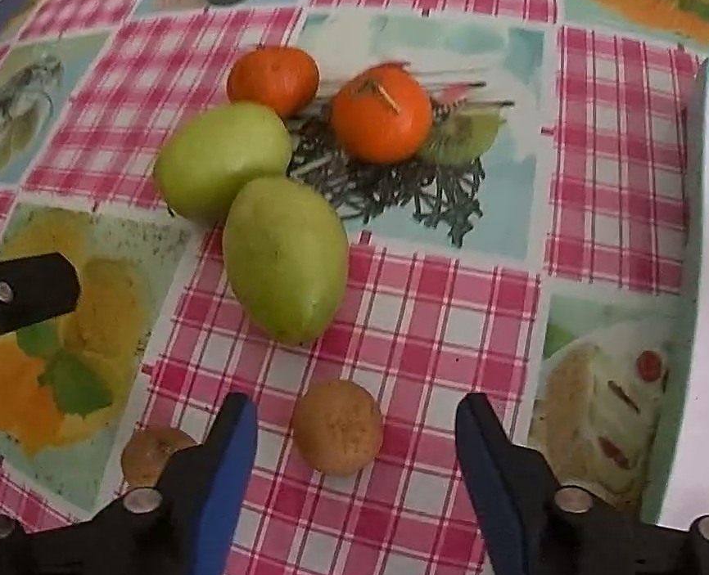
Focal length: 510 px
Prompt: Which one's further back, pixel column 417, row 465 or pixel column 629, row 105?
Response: pixel column 629, row 105

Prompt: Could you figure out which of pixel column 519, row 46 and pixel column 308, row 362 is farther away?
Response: pixel column 519, row 46

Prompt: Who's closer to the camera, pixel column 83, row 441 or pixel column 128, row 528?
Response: pixel column 128, row 528

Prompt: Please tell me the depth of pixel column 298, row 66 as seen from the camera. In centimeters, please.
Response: 17.9 cm

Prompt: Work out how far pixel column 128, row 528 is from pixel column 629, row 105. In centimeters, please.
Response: 21.9 cm

